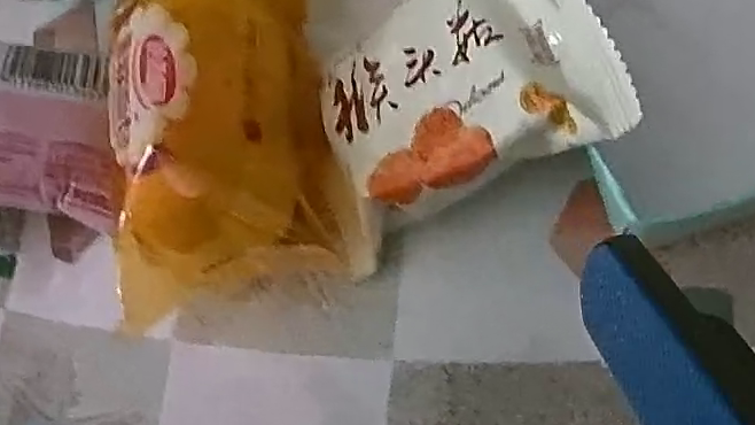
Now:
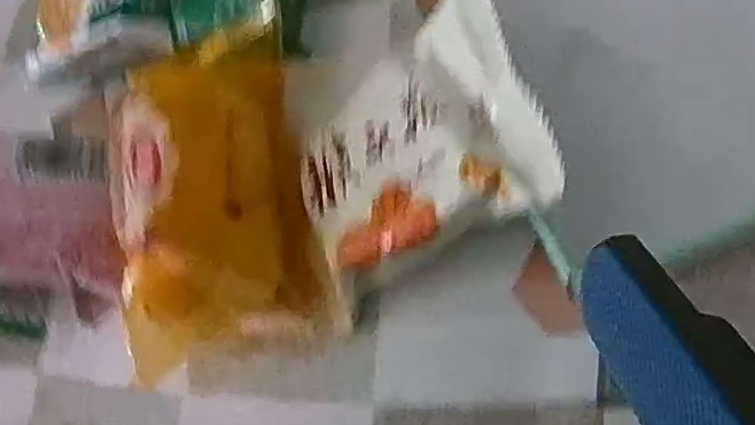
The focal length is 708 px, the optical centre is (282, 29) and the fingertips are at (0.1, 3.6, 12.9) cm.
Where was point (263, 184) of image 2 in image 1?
[282, 107]
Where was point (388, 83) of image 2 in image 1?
[431, 5]
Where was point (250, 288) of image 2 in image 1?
[267, 219]
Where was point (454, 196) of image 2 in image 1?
[513, 126]
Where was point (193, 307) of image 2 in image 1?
[201, 237]
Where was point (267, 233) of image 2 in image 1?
[286, 161]
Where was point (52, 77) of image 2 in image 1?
out of view
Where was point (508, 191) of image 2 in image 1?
[574, 122]
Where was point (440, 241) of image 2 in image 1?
[488, 174]
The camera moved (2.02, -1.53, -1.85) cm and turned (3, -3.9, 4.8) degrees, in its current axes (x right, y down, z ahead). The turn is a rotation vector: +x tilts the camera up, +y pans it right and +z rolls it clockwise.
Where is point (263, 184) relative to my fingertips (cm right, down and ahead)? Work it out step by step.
In image 1: (282, 107)
Lens distortion: small
With the camera's turn undone = (282, 107) rotated by (-3, 3.9, -4.8) degrees = (339, 143)
Parallax in x = 339 - 263 = 76 px
Pixels from centre = 339 - 282 = 57 px
Depth = (focal length × move right - pixels from centre × move ahead) / parallax = (708 × 2.02 - 57 × (-1.85)) / 76 = (1430.16 - (-105.45)) / 76 = 1535.61 / 76 = 20.2 cm
Right of the camera = (x - centre x) × depth / focal length = (263 - 282) × 20.2 / 708 = -0.5 cm
Down from the camera = (y - centre y) × depth / focal length = (184 - 29) × 20.2 / 708 = 4.4 cm
From the fingertips = (right, down, depth) - fingertips = (-0.5, 4.4, 20.2) - (0.1, 3.6, 12.9) = (-0.6, 0.8, 7.3) cm
Between the fingers? no
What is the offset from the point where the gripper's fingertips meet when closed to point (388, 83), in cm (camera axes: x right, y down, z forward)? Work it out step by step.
In image 1: (431, 5)
Lens distortion: small
With the camera's turn undone = (431, 5) rotated by (-3, 3.9, -4.8) degrees = (481, 27)
Parallax in x = 481 - 388 = 93 px
Pixels from centre = 481 - 282 = 199 px
Depth = (focal length × move right - pixels from centre × move ahead) / parallax = (708 × 2.02 - 199 × (-1.85)) / 93 = (1430.16 - (-368.15)) / 93 = 1798.31 / 93 = 19.3 cm
Right of the camera = (x - centre x) × depth / focal length = (388 - 282) × 19.3 / 708 = 2.9 cm
Down from the camera = (y - centre y) × depth / focal length = (83 - 29) × 19.3 / 708 = 1.5 cm
From the fingertips = (right, down, depth) - fingertips = (2.9, 1.5, 19.3) - (0.1, 3.6, 12.9) = (2.8, -2.1, 6.4) cm
Between the fingers? no
